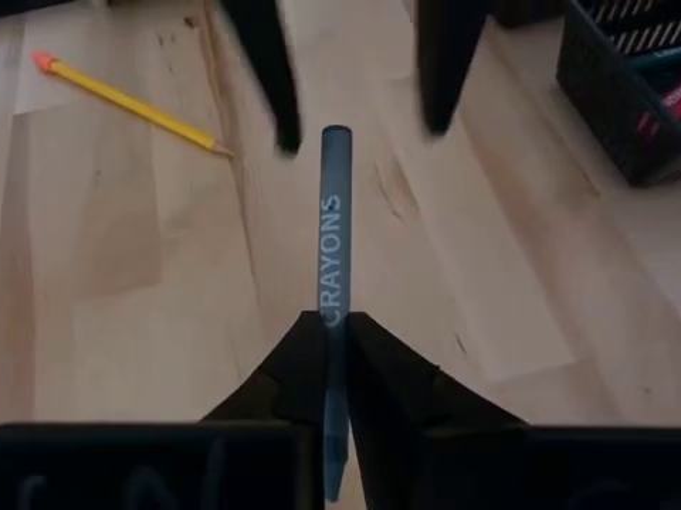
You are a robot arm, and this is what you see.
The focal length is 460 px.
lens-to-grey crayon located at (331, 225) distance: 11.0cm
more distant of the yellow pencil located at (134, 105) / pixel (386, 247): the yellow pencil located at (134, 105)
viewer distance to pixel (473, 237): 24.0cm
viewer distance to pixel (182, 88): 29.6cm
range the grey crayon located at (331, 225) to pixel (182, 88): 23.6cm
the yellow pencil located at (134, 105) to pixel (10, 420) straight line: 19.5cm
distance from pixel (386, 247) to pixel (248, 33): 15.7cm
